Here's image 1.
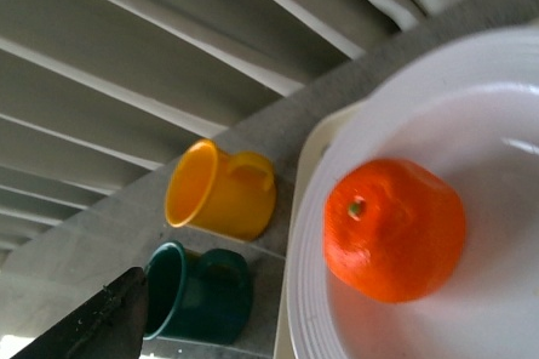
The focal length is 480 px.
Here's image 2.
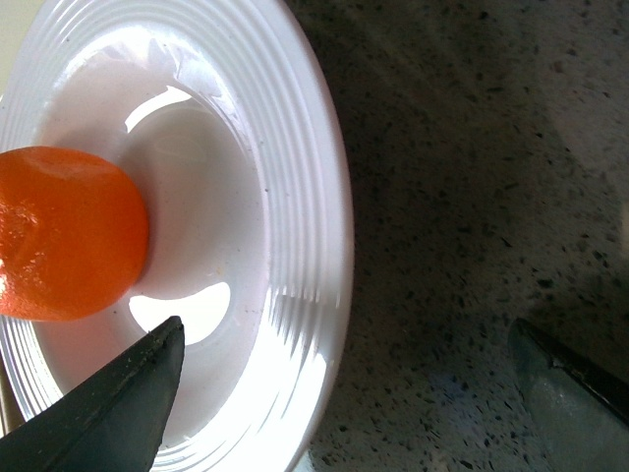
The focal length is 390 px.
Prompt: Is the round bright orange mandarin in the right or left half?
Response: left

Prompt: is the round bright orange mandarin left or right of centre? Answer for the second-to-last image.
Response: right

